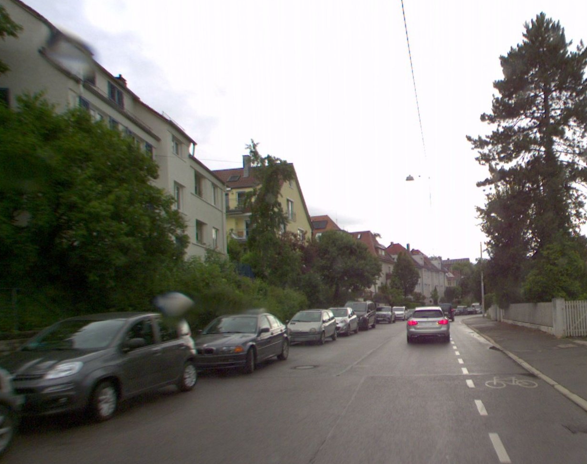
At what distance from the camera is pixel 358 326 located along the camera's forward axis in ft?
87.6

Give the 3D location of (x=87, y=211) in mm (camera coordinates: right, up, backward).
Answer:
(-5516, 448, -15594)

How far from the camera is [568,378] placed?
24.6 ft

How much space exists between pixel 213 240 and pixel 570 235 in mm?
22623

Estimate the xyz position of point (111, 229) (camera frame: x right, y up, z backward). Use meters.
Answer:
(-4.35, -0.05, -13.70)

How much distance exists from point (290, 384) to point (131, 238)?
730 centimetres

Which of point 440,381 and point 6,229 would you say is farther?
point 6,229

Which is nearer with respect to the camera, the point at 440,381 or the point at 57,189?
the point at 440,381

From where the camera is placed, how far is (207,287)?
20.7 metres

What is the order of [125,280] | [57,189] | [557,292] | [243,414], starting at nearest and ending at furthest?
1. [243,414]
2. [57,189]
3. [125,280]
4. [557,292]

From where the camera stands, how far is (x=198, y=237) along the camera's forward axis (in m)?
31.7

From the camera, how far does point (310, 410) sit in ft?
22.2

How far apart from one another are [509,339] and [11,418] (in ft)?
51.0

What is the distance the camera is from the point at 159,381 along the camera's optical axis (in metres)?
8.72

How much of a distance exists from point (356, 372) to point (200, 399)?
357 centimetres

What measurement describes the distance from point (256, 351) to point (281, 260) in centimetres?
2197

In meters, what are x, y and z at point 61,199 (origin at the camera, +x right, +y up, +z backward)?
(-5.41, 0.65, -13.80)

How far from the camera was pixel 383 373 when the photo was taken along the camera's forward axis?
1001 centimetres

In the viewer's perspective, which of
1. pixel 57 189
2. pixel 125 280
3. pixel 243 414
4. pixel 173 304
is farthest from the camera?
pixel 173 304

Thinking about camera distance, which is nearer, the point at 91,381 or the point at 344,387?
the point at 91,381

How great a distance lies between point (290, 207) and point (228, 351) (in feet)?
140

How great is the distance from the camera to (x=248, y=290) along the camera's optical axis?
26.4 metres

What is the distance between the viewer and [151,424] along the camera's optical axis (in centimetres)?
680
